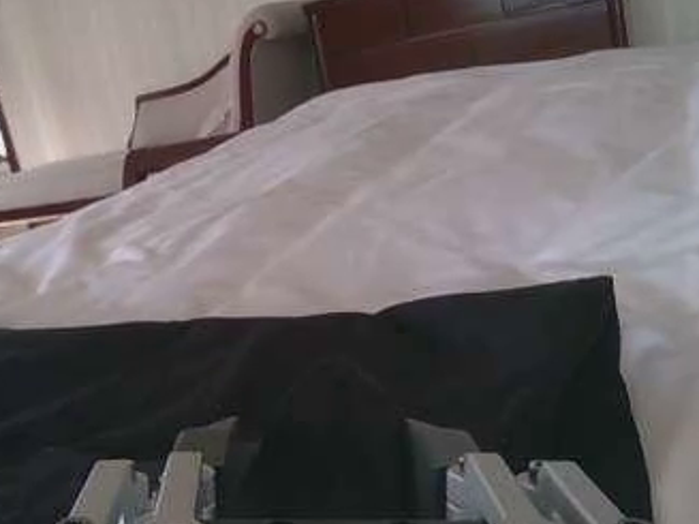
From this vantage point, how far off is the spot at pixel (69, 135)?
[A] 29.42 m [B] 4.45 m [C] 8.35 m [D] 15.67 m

B

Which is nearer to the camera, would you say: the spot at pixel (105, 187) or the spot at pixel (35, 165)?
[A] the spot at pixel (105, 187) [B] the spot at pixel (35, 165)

A

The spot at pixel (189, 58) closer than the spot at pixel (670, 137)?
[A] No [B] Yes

A

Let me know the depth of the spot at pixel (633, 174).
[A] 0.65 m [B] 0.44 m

A

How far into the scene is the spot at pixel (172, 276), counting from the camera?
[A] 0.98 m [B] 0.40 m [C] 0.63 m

C

